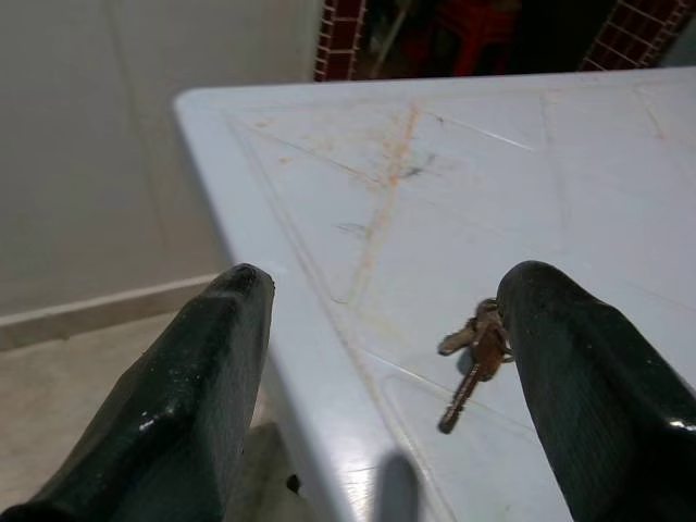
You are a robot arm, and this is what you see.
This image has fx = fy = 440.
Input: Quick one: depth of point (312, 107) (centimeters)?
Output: 29.9 cm
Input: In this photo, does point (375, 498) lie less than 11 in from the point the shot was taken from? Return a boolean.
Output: true
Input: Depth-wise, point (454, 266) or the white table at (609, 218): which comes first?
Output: point (454, 266)
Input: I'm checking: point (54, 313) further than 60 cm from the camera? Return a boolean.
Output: true
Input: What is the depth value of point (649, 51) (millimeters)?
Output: 1050 mm
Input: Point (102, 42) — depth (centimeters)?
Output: 58.7 cm
